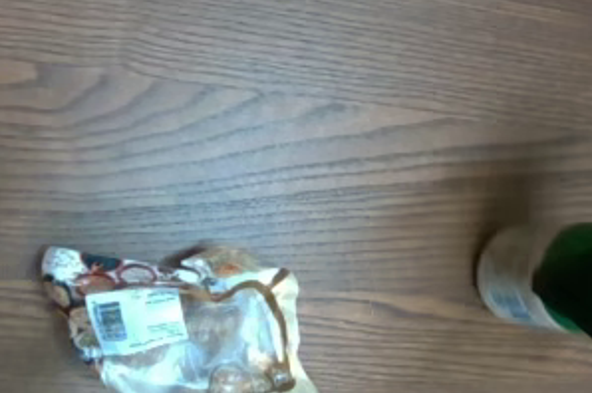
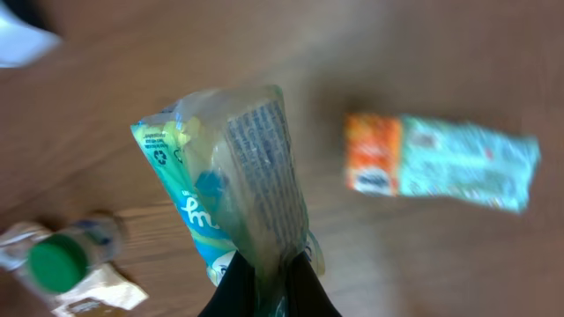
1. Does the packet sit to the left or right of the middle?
right
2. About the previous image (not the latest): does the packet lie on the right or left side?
left
